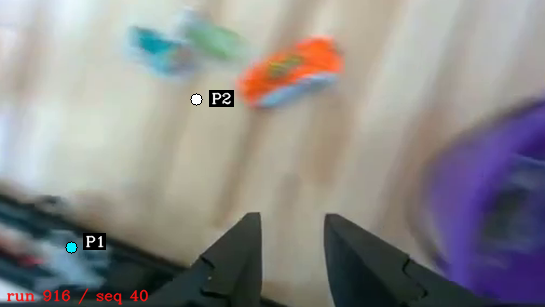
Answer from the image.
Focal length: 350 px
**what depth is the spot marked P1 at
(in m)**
0.302 metres

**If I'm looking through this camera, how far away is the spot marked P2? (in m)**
0.299 metres

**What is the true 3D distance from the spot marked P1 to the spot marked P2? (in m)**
0.173 metres

